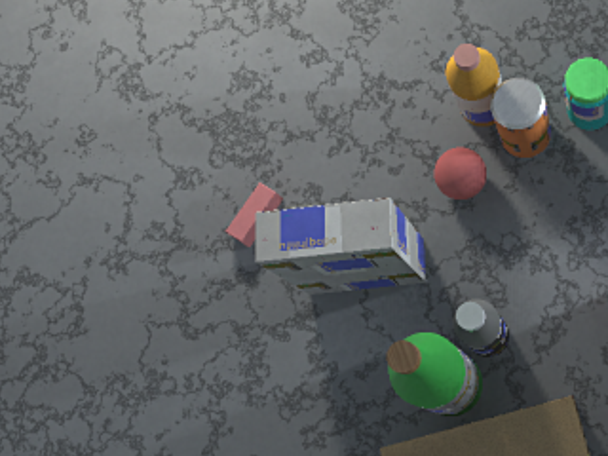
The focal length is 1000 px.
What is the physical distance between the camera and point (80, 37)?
150.2 cm

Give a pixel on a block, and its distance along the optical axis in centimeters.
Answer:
[246, 219], 132.4 centimeters

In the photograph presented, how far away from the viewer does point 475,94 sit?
1185 millimetres

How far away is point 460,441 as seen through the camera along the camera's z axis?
3.710 feet

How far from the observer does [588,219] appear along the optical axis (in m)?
1.224
